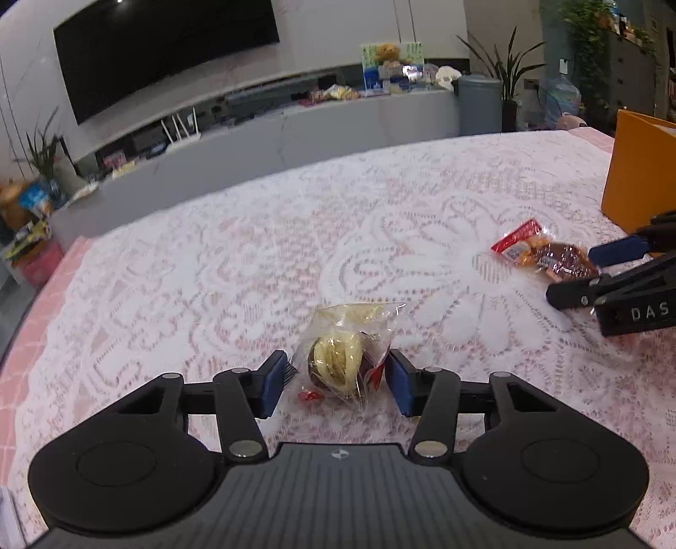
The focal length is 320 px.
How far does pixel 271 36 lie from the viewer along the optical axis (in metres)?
1.197

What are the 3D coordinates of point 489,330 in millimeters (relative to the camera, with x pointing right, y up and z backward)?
(95, -30, -182)

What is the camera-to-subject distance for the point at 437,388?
0.092m

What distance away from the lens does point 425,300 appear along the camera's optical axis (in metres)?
0.210

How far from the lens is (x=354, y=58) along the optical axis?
1440 mm

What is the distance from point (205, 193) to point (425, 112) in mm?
1233

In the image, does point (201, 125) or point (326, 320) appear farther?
point (201, 125)

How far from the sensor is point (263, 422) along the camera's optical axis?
162mm

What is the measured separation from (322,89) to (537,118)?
1634 mm

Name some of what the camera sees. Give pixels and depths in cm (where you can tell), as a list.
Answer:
- meat packet (545, 254): 20.0 cm
- white lace tablecloth (262, 262)

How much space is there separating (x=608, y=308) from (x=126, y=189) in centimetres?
180.1

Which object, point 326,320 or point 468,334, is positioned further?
point 468,334

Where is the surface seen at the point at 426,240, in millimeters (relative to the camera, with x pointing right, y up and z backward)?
(74, 36, -259)

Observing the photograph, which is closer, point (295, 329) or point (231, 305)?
point (295, 329)

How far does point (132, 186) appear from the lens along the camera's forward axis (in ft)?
4.359

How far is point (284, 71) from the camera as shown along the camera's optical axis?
1408 millimetres

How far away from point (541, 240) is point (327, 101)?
5.110 ft

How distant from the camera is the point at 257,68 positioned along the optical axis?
1.362 meters
